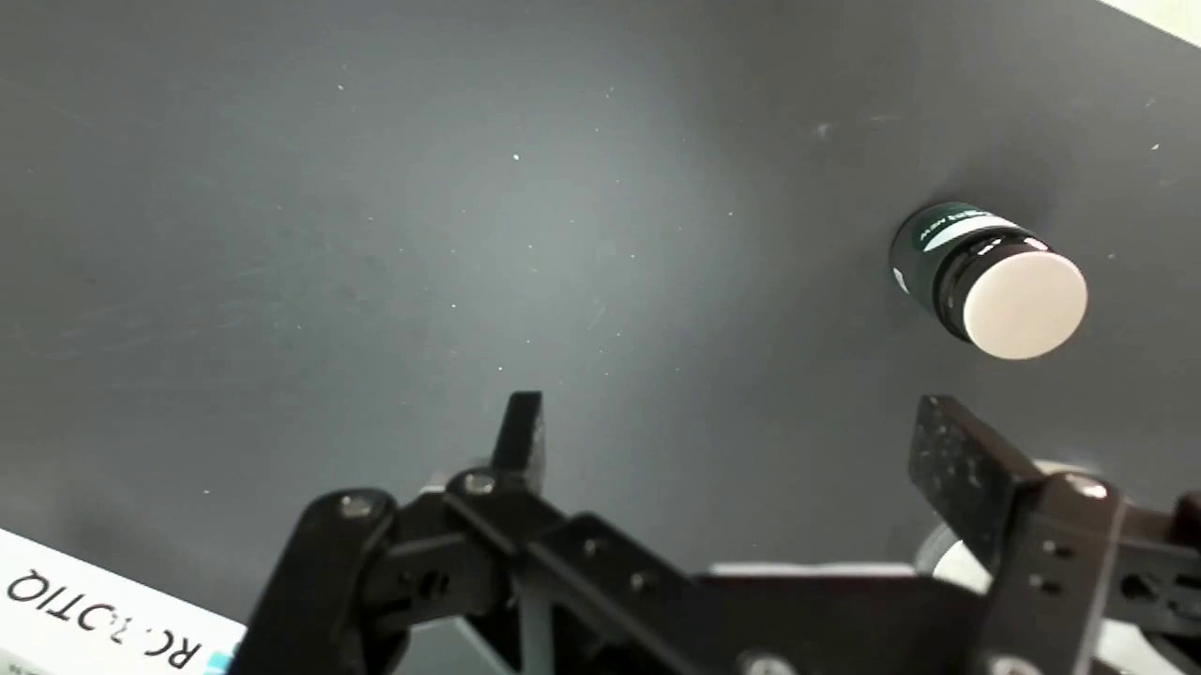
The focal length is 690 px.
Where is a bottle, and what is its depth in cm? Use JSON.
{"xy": [981, 273], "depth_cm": 33.1}
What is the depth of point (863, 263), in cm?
45.1
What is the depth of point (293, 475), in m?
0.557
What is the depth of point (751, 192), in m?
0.442
